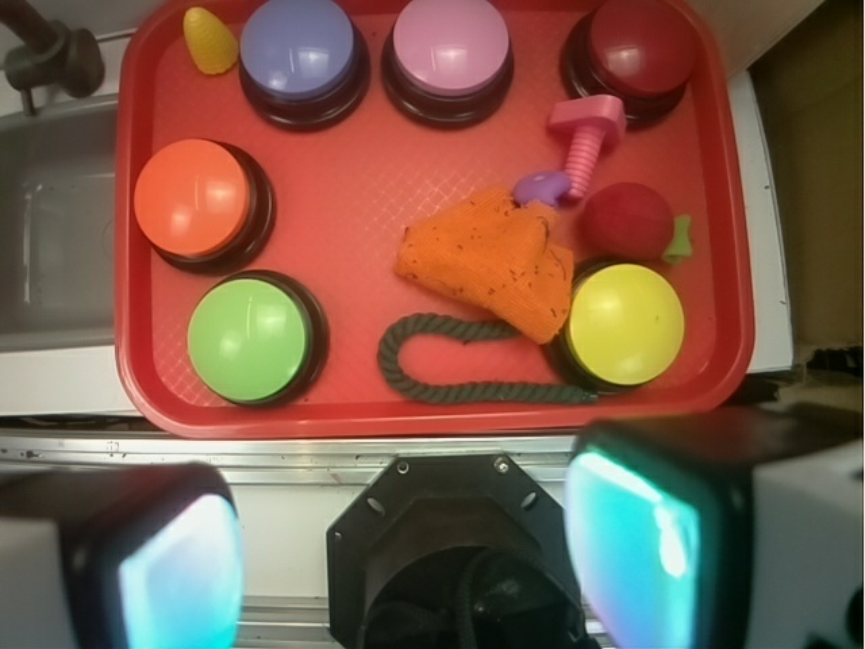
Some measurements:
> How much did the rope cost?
Can't tell from the photo
> How much distance lies between the small purple nut @ 538,185 and the red tray @ 354,371, point to point? Reply in plain English.
About 162 millimeters.
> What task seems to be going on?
Perhaps sorting or picking up objects
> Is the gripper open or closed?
The gripper is open.
